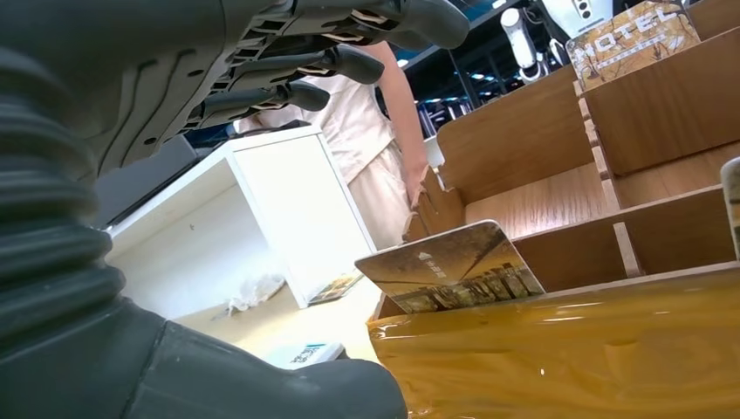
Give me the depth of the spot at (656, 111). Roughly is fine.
Looks like 0.17 metres.

